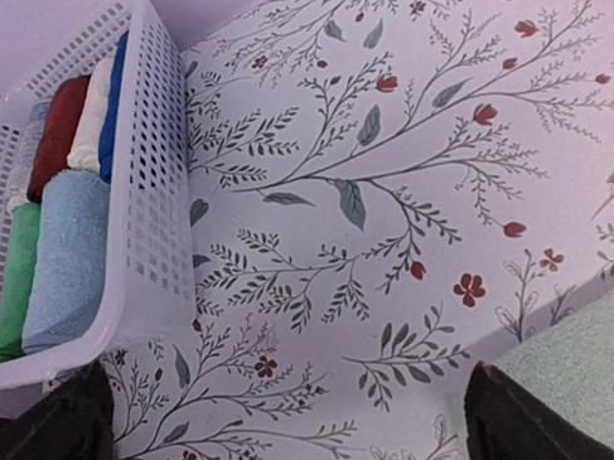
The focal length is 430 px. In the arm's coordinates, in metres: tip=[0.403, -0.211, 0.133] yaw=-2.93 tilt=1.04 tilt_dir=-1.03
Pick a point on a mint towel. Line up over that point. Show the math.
Mint towel: pixel (71, 255)
Going straight down, the gripper lands at: (414, 388)
Offset right in the image ≈ -0.232 m
Offset up in the image ≈ 0.092 m
Image right, in the arm's axes = (cos(yaw), sin(yaw)) = (cos(-2.93), sin(-2.93)) = (-0.978, -0.210)
Image up, in the arm's axes = (-sin(yaw), cos(yaw)) = (0.210, -0.978)
Move = offset right × image right + offset up × image up = -0.232 × (-0.978, -0.210) + 0.092 × (0.210, -0.978) = (0.246, -0.041) m
Target = tip + move = (0.403, -0.211) + (0.246, -0.041) = (0.649, -0.252) m
Distance to move = √(0.246² + (-0.041)²) = 0.249 m
Lined up before moving (within 0.02 m)? 0.249 ≥ 0.02, so no
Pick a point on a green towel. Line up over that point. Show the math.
Green towel: pixel (4, 343)
Going straight down, the gripper lands at: (414, 388)
Offset right in the image ≈ -0.288 m
Offset up in the image ≈ 0.017 m
Image right, in the arm's axes = (cos(yaw), sin(yaw)) = (cos(-2.93), sin(-2.93)) = (-0.978, -0.210)
Image up, in the arm's axes = (-sin(yaw), cos(yaw)) = (0.210, -0.978)
Move = offset right × image right + offset up × image up = -0.288 × (-0.978, -0.210) + 0.017 × (0.210, -0.978) = (0.285, 0.044) m
Target = tip + move = (0.403, -0.211) + (0.285, 0.044) = (0.688, -0.167) m
Distance to move = √(0.285² + 0.044²) = 0.288 m
Lined up before moving (within 0.02 m)? 0.288 ≥ 0.02, so no
